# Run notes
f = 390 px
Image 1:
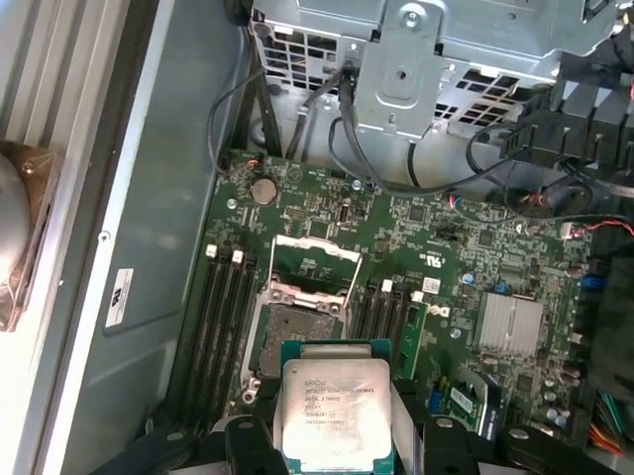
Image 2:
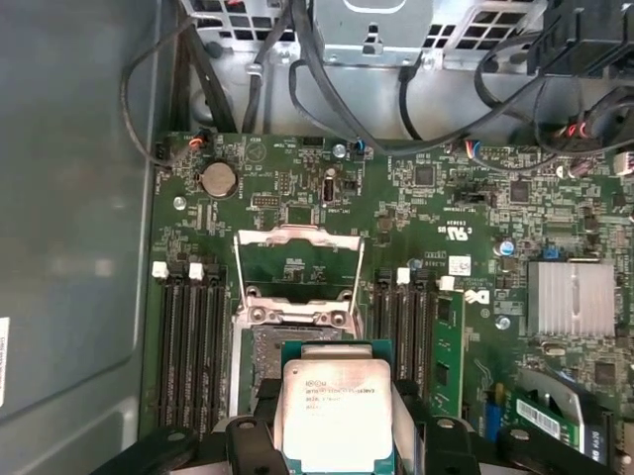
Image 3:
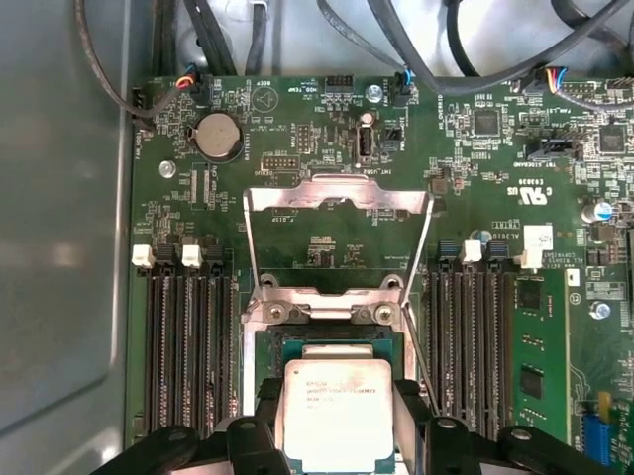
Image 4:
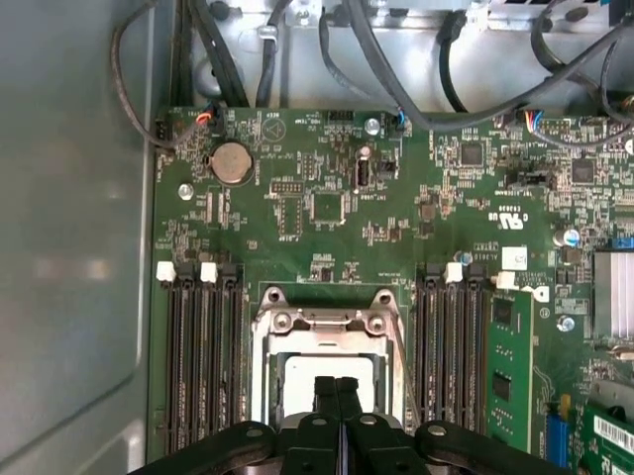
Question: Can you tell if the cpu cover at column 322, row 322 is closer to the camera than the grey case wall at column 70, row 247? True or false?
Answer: False

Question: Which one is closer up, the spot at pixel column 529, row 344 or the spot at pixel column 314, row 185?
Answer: The spot at pixel column 529, row 344

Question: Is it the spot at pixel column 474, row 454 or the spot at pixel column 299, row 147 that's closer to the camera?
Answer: The spot at pixel column 474, row 454

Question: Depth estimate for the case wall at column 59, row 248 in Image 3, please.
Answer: About 5.2 inches

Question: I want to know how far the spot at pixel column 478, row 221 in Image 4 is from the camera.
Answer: About 7.9 inches

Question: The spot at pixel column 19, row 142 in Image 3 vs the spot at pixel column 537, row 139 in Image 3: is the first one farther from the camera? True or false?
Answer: False

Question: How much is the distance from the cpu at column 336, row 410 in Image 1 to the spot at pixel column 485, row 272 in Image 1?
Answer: About 8.1 inches

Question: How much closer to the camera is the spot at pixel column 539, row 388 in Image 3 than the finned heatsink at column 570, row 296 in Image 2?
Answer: 2.8 inches

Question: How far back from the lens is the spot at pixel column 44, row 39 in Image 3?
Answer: About 4.9 inches

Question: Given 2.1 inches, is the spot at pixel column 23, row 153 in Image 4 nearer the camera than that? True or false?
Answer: False

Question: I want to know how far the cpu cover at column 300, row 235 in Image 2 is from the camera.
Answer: About 9.1 inches

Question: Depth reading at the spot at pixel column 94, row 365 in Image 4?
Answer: About 6.0 inches

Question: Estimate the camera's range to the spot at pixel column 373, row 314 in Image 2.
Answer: About 9.0 inches

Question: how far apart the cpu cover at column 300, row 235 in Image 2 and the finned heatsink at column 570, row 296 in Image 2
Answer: About 6.2 inches

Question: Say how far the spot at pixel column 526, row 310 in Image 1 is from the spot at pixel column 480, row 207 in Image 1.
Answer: About 3.4 inches

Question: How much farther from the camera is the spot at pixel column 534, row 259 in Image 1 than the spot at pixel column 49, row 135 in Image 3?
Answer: 7.2 inches

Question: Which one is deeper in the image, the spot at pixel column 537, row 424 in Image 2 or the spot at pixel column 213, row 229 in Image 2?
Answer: The spot at pixel column 213, row 229 in Image 2

